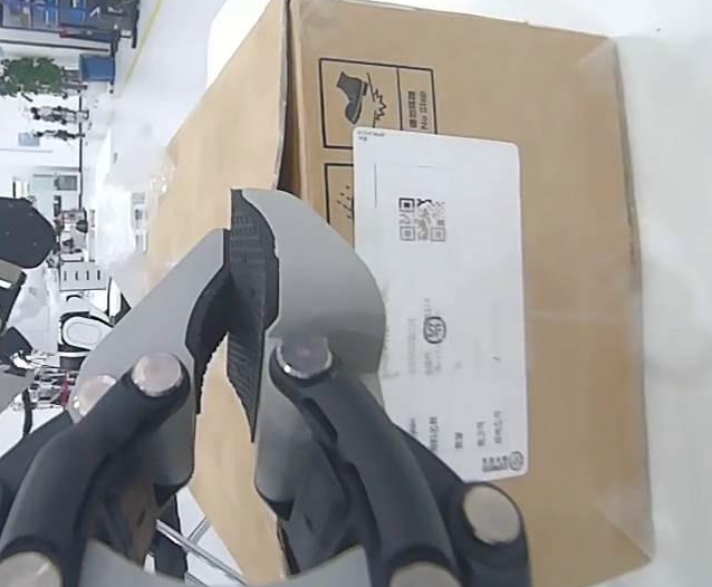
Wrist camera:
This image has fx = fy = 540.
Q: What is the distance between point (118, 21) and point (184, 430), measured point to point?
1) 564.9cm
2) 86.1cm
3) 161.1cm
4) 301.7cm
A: 1) 564.9cm
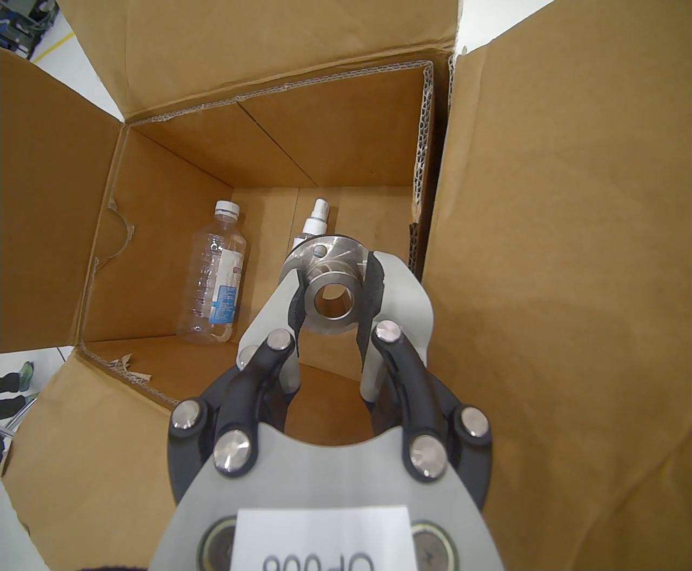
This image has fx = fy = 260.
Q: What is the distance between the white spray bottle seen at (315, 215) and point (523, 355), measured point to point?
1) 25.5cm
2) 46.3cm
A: 1) 25.5cm
